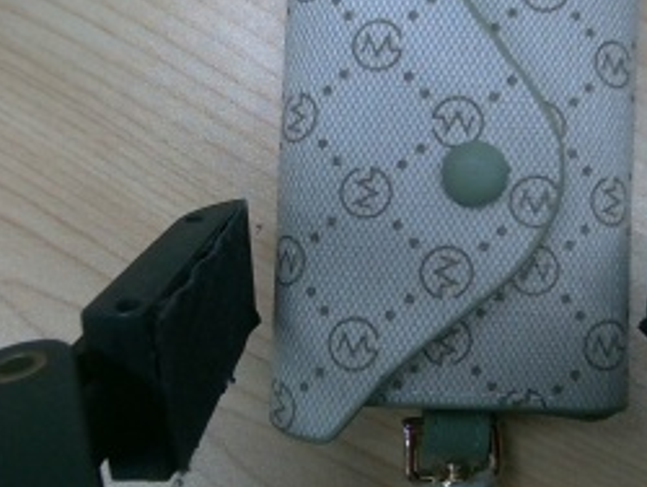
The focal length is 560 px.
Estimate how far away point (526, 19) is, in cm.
9.6
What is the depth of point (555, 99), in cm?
9.5
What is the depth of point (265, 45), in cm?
11.7
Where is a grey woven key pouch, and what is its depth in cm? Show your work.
Location: (456, 146)
Edges: (282, 157), (629, 168)
Span in the image = √((629 - 282)² + (168 - 157)²) = 347 px
Real span ≈ 6.0 cm
Distance from the camera = focal length · real span / span in the image = 560 · 6.0 / 347 = 9.7 cm
